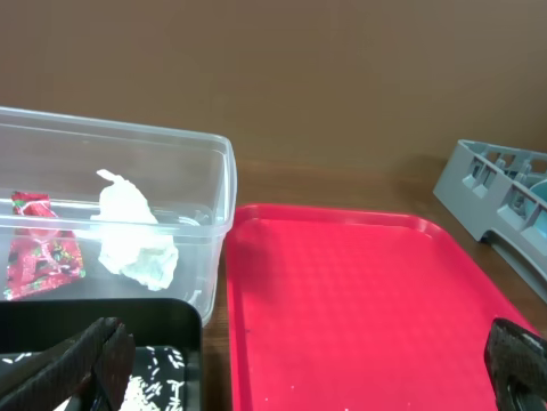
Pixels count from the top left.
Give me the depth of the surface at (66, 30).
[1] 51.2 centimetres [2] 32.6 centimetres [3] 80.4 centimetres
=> 1
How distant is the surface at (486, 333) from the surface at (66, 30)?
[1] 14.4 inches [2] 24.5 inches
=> 2
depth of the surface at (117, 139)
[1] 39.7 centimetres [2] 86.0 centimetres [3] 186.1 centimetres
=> 1
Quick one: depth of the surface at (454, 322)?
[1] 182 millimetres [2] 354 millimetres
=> 2
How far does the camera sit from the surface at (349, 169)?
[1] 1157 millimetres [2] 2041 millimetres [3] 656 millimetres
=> 3
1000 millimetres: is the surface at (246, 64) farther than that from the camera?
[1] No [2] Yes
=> 1
